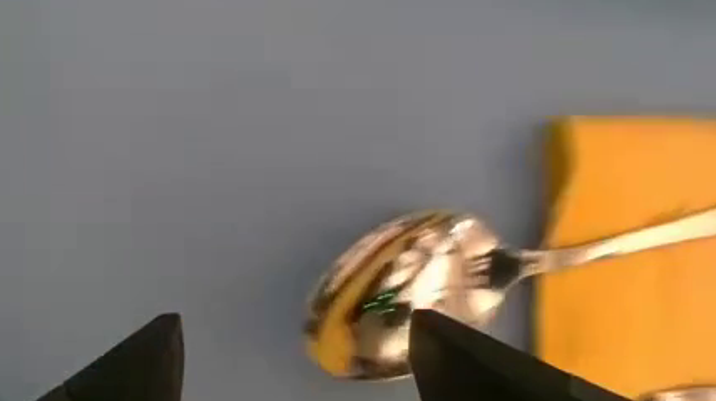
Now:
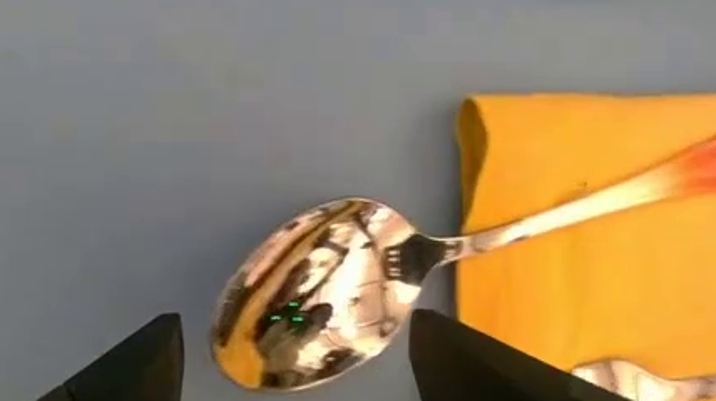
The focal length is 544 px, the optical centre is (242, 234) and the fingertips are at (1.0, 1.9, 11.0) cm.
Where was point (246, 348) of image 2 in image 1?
[336, 337]
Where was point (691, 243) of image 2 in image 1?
out of view
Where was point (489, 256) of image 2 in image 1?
[575, 271]
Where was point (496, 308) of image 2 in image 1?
[579, 323]
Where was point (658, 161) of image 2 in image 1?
out of view
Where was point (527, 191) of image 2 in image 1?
[616, 211]
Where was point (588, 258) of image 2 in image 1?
[680, 279]
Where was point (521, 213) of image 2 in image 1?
[608, 231]
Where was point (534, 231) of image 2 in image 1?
[622, 250]
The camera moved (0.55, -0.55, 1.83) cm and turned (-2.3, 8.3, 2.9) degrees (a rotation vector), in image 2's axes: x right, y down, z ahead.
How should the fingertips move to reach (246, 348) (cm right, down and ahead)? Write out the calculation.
In image 1: (336, 337)
Lens distortion: small
Without the rotation = (336, 337) rotated by (2.3, -8.3, -2.9) degrees = (260, 310)
Shift in y = 310 - 348 = -38 px
Pixels from centre = 310 - 234 = 76 px
Depth = (focal length * move down - pixels from centre * move ahead) / shift = (544 * (-0.55) - 76 * 1.83) / (-38) = (-299.2 - 139.08) / (-38) = -438.28 / (-38) = 11.5 cm
Right of the camera = (x - centre x) * depth / focal length = (246 - 242) * 11.5 / 544 = 0.1 cm
Down from the camera = (y - centre y) * depth / focal length = (348 - 234) * 11.5 / 544 = 2.4 cm
Offset = (right, down, depth) - fingertips = (0.1, 2.4, 11.5) - (1.0, 1.9, 11.0) = (-0.9, 0.5, 0.5) cm
Between the fingers? yes
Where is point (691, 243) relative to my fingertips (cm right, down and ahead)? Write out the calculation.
In image 1: out of view, so can't triangulate
Depth ≈ 17.4 cm
Right of the camera ≈ 14.6 cm
Down from the camera ≈ 0.3 cm
Offset = (right, down, depth) - fingertips = (14.6, 0.3, 17.4) - (1.0, 1.9, 11.0) = (13.6, -1.6, 6.4) cm
Between the fingers? no
